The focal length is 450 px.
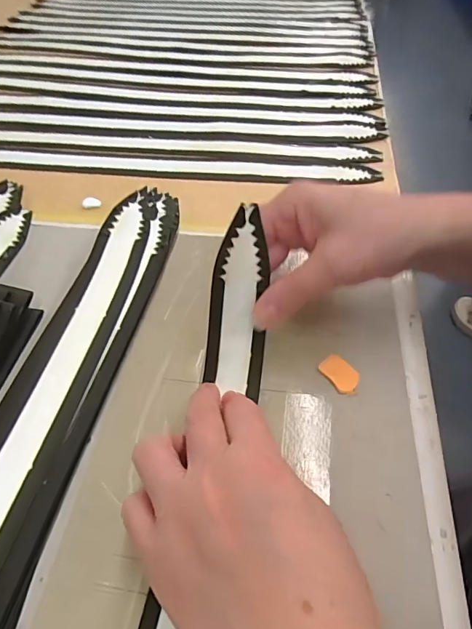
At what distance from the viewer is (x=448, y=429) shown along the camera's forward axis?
2.856ft

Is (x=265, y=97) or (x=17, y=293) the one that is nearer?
(x=17, y=293)

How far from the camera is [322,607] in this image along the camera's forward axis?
160 mm

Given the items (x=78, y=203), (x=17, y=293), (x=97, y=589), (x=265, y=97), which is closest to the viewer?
(x=97, y=589)

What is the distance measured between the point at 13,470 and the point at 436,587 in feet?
0.706

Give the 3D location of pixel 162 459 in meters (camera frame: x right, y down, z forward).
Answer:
(-0.034, 0.067, 0.212)

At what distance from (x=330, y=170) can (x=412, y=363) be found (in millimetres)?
216

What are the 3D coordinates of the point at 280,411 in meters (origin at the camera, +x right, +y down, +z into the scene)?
(0.027, 0.059, 0.274)

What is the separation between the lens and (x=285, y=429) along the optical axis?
10.44 inches

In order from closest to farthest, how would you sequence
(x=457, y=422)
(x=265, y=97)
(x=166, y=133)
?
(x=166, y=133)
(x=265, y=97)
(x=457, y=422)

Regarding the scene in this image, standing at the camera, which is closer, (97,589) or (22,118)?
(97,589)

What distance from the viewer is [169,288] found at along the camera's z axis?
32.5 centimetres

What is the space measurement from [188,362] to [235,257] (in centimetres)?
7.7

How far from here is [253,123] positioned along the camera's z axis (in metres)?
0.484

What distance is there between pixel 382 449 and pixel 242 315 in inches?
4.44

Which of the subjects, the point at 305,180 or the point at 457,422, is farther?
the point at 457,422

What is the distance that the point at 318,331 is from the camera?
30.6cm

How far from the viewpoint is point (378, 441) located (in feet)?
0.861

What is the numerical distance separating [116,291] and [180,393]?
0.085 metres

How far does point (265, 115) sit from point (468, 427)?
708 mm

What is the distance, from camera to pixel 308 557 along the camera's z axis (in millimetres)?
169

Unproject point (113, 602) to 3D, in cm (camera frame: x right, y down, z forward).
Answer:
(-5.7, 13.3, 21.3)

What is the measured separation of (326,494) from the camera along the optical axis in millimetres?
241
